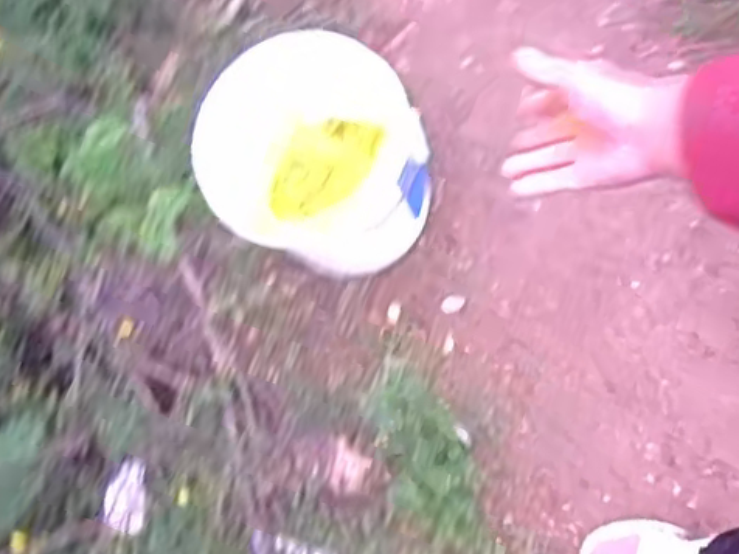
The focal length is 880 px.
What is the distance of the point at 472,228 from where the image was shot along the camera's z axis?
1347mm

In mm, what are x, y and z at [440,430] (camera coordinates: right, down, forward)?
(93, 202, 1157)

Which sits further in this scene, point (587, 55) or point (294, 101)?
point (587, 55)

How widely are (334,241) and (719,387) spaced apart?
574 millimetres

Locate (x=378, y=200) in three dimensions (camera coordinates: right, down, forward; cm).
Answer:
(1.1, -9.7, 112.4)

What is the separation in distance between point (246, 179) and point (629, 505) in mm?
677

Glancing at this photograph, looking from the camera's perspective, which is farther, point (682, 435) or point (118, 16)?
point (118, 16)

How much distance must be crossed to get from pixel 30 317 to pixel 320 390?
481 millimetres

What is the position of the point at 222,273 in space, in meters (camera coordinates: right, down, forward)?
(-0.229, -0.005, 1.395)

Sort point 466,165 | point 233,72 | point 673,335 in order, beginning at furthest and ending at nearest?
point 466,165
point 673,335
point 233,72

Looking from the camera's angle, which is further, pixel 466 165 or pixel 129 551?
pixel 466 165

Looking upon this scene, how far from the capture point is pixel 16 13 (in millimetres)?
1339

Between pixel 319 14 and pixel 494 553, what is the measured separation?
35.00 inches

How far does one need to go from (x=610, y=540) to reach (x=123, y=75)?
1023 mm

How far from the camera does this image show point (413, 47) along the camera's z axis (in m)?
1.411

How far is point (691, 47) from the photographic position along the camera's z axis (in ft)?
4.191

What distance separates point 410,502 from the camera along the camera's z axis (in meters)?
1.117

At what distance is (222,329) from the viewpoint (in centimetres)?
133.8

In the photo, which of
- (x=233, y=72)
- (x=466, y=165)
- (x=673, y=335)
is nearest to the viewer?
(x=233, y=72)

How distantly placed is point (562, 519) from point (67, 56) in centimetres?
99.7

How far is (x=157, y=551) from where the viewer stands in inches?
46.66

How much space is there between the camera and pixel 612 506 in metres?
1.195

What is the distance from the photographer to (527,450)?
1.212 meters
